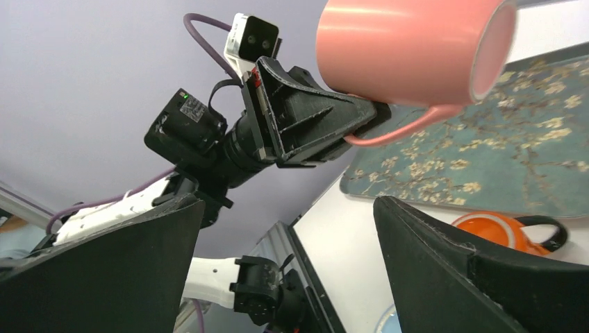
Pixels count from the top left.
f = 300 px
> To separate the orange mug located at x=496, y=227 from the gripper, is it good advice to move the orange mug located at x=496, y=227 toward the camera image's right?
Yes.
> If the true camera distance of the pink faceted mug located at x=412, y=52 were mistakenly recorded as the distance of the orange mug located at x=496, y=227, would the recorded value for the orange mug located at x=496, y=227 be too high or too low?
Too low.
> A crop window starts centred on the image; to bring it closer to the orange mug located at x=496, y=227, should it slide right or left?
Right.
